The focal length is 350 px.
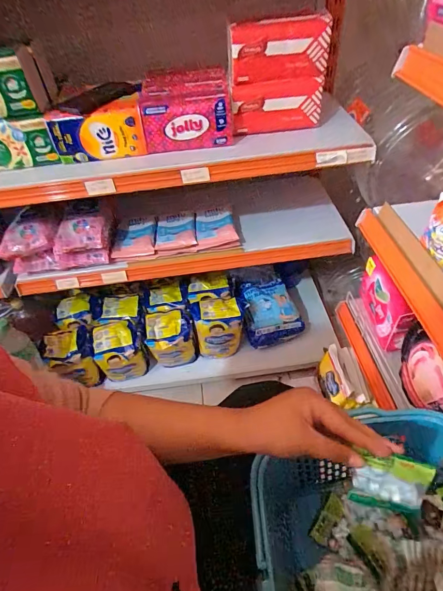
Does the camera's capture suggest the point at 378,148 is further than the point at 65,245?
No

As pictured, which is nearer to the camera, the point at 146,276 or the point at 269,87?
the point at 269,87

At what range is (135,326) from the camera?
1047 mm

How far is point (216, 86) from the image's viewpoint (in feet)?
2.584

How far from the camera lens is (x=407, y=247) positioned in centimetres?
62.9

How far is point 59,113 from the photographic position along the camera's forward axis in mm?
739

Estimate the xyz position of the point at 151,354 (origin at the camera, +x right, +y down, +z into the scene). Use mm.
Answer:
(-211, 176, 1049)

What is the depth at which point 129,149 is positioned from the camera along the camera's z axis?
76.1 centimetres

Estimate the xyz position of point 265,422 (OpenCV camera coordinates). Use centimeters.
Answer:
(4.6, 13.1, 36.0)

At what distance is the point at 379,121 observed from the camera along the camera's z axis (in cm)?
77.4

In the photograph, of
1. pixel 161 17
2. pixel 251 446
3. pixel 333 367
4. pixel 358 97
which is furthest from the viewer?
pixel 333 367

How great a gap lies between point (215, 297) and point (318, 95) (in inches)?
23.58

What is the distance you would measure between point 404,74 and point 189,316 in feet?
2.491

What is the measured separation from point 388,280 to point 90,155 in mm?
685

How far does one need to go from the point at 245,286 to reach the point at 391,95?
25.23 inches

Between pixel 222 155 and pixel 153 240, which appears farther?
pixel 153 240

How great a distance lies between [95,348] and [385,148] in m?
0.875

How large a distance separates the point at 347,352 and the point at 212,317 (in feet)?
1.257

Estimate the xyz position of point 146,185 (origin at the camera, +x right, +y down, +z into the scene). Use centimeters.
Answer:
(-16.0, -23.5, 75.2)

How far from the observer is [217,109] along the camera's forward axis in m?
0.713

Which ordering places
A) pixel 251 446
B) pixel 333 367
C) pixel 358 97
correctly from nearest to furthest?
pixel 251 446, pixel 358 97, pixel 333 367

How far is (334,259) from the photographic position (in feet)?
3.914

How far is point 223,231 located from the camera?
92.5 cm
